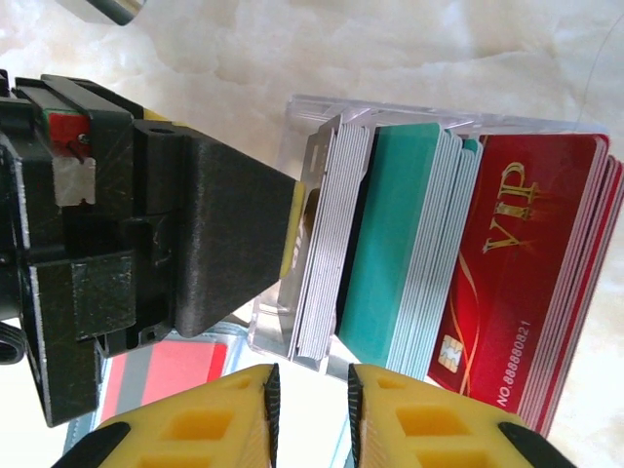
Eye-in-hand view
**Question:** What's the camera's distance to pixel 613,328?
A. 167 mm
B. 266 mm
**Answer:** A. 167 mm

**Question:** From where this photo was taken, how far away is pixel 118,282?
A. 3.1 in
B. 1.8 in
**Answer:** A. 3.1 in

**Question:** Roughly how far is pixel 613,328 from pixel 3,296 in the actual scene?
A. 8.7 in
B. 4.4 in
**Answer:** A. 8.7 in

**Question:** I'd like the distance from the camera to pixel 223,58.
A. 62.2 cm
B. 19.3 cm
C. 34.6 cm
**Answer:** B. 19.3 cm

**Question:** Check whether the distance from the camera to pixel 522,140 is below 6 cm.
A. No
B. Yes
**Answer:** A. No

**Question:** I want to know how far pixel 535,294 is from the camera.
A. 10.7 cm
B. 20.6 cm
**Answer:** A. 10.7 cm

